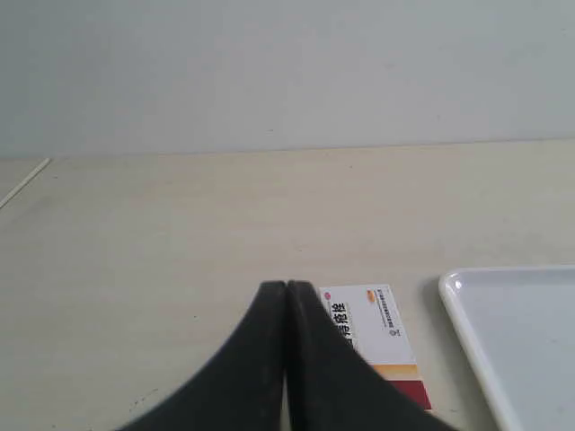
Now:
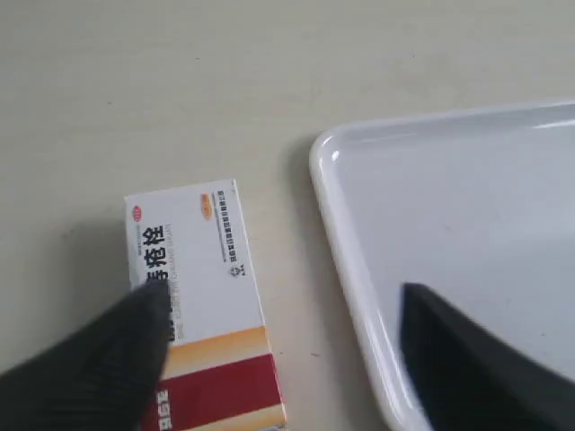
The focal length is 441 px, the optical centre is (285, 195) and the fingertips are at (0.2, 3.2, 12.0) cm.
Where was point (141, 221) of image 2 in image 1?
[330, 300]
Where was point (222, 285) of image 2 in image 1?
[385, 339]
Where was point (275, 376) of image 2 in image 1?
[425, 392]
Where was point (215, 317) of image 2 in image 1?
[381, 354]
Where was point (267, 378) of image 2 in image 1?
[420, 393]
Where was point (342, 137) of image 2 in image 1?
[463, 275]
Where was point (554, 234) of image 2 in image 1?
out of view
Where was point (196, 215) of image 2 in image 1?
[364, 300]
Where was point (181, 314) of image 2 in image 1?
[360, 349]
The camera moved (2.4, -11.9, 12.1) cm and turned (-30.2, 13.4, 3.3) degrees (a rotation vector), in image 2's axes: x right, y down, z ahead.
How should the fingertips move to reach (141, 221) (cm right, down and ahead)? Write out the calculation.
Same point in image 1: (330, 300)
Lens distortion: small
Corrected for the turn = (330, 300) rotated by (30.2, -13.4, -3.3) degrees = (223, 61)
Disparity in y = 61 − 221 = -160 px
Pixels from centre = 61 − 195 = -134 px
Depth = (focal length × move down − pixels from centre × move ahead) / disparity = (441 × (-11.9) − (-134) × 12.1) / (-160) = (-5247.9 − (-1621.4)) / (-160) = -3626.5 / (-160) = 22.7 cm
Right of the camera = (x − centre x) × depth / focal length = (141 − 285) × 22.7 / 441 = -7.4 cm
Down from the camera = (y − centre y) × depth / focal length = (221 − 195) × 22.7 / 441 = 1.3 cm
Offset = (right, down, depth) − fingertips = (-7.4, 1.3, 22.7) − (0.2, 3.2, 12.0) = (-7.6, -1.9, 10.7) cm
Would closing now pinch that exact spot? no
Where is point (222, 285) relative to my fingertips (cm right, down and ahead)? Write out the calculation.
Same point in image 1: (385, 339)
Lens distortion: small
Corrected for the turn = (385, 339) rotated by (30.2, -13.4, -3.3) degrees = (278, 96)
Disparity in y = 96 − 285 = -189 px
Pixels from centre = 96 − 195 = -99 px
Depth = (focal length × move down − pixels from centre × move ahead) / disparity = (441 × (-11.9) − (-99) × 12.1) / (-189) = (-5247.9 − (-1197.9)) / (-189) = -4050 / (-189) = 21.4 cm
Right of the camera = (x − centre x) × depth / focal length = (222 − 285) × 21.4 / 441 = -3.1 cm
Down from the camera = (y − centre y) × depth / focal length = (285 − 195) × 21.4 / 441 = 4.4 cm
Offset = (right, down, depth) − fingertips = (-3.1, 4.4, 21.4) − (0.2, 3.2, 12.0) = (-3.3, 1.2, 9.4) cm
Would closing now pinch that exact spot? no
